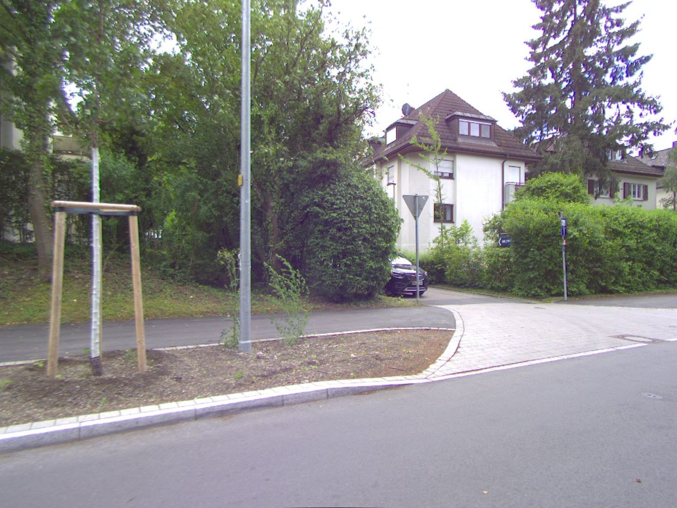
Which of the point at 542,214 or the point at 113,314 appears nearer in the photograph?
the point at 113,314

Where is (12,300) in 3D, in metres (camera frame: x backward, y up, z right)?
(-8.08, -0.87, -6.34)

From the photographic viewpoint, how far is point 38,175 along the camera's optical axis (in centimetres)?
904

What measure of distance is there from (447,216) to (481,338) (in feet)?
68.0

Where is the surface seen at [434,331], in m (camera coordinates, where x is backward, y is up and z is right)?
(-7.90, -1.40, 1.83)

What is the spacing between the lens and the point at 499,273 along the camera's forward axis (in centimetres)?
1732

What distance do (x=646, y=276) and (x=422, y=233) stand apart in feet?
38.1

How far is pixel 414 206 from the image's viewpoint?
1236 centimetres

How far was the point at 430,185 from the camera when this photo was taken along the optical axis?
2633cm

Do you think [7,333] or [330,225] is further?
[330,225]

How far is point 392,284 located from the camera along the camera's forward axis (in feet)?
47.1

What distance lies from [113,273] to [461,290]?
1241 cm

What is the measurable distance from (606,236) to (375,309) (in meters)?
13.0

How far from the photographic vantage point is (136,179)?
10.9 m

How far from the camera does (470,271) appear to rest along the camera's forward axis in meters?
18.4

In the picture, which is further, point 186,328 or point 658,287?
point 658,287

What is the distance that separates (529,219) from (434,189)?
436 inches

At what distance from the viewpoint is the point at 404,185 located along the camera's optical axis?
89.1ft

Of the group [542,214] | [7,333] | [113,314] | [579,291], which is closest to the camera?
[7,333]

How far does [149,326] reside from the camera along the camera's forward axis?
7.45 meters

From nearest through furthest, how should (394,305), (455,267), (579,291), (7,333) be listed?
(7,333)
(394,305)
(579,291)
(455,267)

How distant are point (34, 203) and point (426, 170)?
1858 centimetres

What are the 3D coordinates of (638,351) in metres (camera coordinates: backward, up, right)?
(-6.85, -1.54, 4.93)
